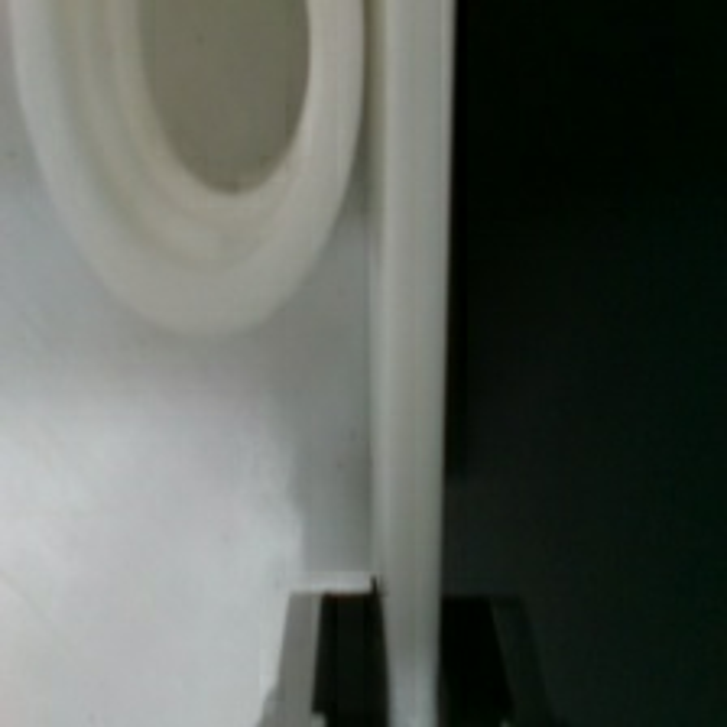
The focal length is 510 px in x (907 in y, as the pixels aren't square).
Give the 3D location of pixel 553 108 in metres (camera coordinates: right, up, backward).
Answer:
(0.038, 0.029, -0.105)

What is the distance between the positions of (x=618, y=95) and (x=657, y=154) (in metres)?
0.012

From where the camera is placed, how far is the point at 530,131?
0.105m

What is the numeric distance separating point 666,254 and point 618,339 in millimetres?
14

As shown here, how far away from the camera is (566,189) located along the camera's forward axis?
0.355ft

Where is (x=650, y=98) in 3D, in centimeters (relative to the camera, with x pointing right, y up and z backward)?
(5.8, 3.0, -10.6)

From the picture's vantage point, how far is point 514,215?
10.9 cm

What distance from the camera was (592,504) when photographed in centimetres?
12.4

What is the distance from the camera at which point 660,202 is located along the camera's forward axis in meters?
0.110

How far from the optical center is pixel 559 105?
10.5cm

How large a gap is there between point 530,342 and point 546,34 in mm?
36

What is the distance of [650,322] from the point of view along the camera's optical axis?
11.6cm

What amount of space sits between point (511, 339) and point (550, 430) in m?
0.017

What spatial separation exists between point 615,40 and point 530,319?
35mm

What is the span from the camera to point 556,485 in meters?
0.122

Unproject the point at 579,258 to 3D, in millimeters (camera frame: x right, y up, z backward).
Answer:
(46, 12, -111)

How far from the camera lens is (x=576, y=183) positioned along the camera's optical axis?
0.108 metres
